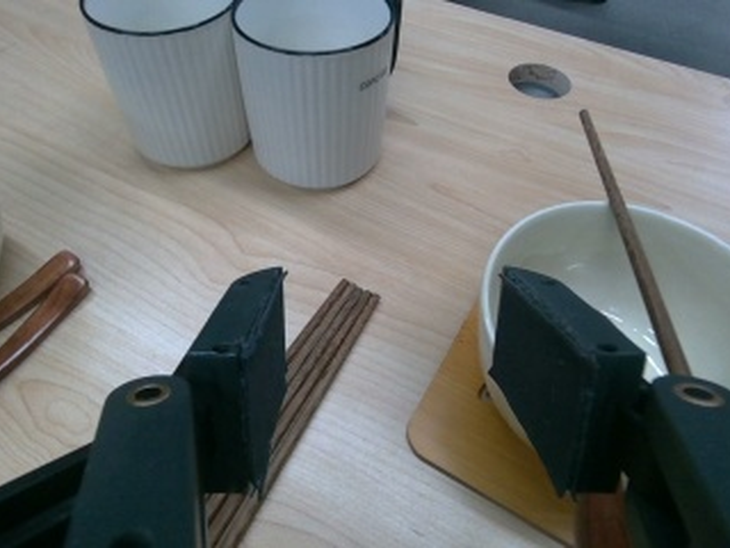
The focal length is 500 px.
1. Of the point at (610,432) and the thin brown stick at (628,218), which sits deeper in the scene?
thin brown stick at (628,218)
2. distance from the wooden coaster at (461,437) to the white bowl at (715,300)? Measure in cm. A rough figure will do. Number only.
12
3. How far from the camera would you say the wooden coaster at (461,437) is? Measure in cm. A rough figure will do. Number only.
22
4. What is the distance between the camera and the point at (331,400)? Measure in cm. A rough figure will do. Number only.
23
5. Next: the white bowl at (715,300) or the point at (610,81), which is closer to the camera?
white bowl at (715,300)
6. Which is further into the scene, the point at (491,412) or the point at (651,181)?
point at (651,181)
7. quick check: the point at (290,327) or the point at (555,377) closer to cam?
point at (555,377)
